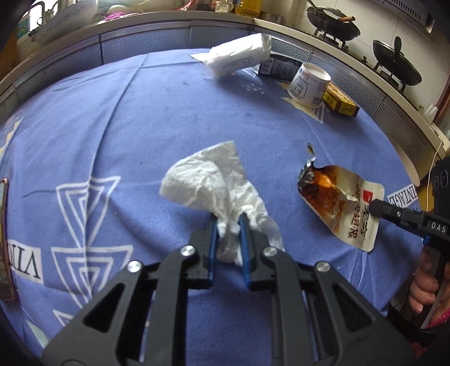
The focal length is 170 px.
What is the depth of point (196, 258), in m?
0.076
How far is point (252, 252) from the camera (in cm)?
7.9
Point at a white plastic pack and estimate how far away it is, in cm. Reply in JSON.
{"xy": [238, 55], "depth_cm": 20.3}
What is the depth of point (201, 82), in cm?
24.0
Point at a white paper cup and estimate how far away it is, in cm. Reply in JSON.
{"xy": [309, 84], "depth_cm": 21.5}
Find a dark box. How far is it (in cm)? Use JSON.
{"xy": [276, 66], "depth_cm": 24.8}
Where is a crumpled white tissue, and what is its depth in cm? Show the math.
Position in the image: (208, 180)
Opposite edges: (190, 156), (239, 248)
Size in the image = √((239 - 190)² + (248 - 156)²) = 104 px
Physical size ≈ 7.0 cm
Depth = focal length · physical size / size in the image = 170 · 7.0 / 104 = 11.4 cm
